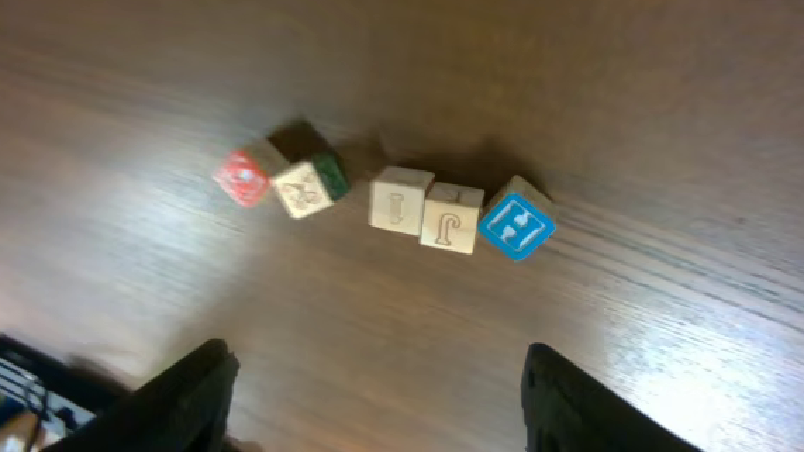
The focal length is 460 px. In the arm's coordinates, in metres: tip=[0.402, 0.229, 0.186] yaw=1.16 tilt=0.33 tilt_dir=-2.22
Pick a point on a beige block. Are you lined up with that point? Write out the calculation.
Beige block: pixel (402, 183)
Spot straight below the gripper: (479, 153)
Gap right in the image ≈ -0.038 m
Gap up in the image ≈ -0.015 m
Image right, in the arm's axes = (cos(yaw), sin(yaw)) = (cos(1.16), sin(1.16)) = (0.399, 0.917)
Image up, in the arm's axes = (-sin(yaw), cos(yaw)) = (-0.917, 0.399)
Move = gap right × image right + gap up × image up = -0.038 × (0.399, 0.917) + (-0.015) × (-0.917, 0.399) = (-0.001, -0.041) m
Goal = tip + move = (0.402, 0.229) + (-0.001, -0.041) = (0.401, 0.188) m
Distance to move = √((-0.001)² + (-0.041)²) = 0.041 m
Lined up (within 0.02 m)? 0.041 ≥ 0.02, so no
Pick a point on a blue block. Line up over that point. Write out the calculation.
Blue block: pixel (514, 226)
Spot straight below the gripper: (479, 153)
Gap right in the image ≈ 0.025 m
Gap up in the image ≈ -0.030 m
Image right, in the arm's axes = (cos(yaw), sin(yaw)) = (cos(1.16), sin(1.16)) = (0.399, 0.917)
Image up, in the arm's axes = (-sin(yaw), cos(yaw)) = (-0.917, 0.399)
Move = gap right × image right + gap up × image up = 0.025 × (0.399, 0.917) + (-0.030) × (-0.917, 0.399) = (0.037, 0.011) m
Goal = tip + move = (0.402, 0.229) + (0.037, 0.011) = (0.439, 0.240) m
Distance to move = √(0.037² + 0.011²) = 0.039 m
Lined up to begin with (within 0.02 m)? 0.039 ≥ 0.02, so no
